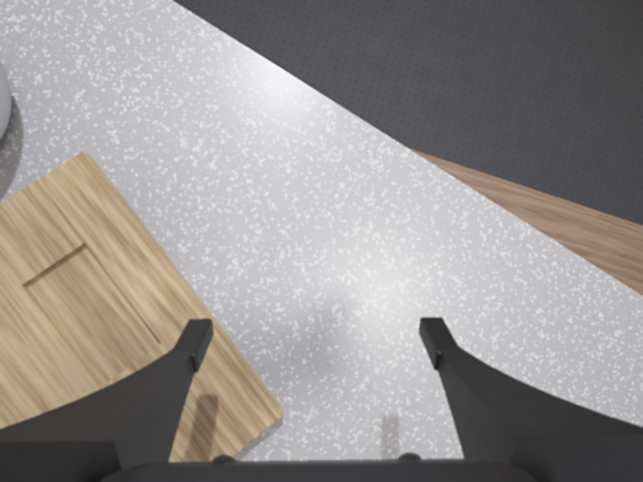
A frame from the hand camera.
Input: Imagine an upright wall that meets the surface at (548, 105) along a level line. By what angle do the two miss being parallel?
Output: roughly 90 deg
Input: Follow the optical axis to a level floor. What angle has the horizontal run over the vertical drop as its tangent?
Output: roughly 9 deg
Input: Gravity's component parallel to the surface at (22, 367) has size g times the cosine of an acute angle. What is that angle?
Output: roughly 90 deg
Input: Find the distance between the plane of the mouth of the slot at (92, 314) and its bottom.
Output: roughly 0.3 centimetres
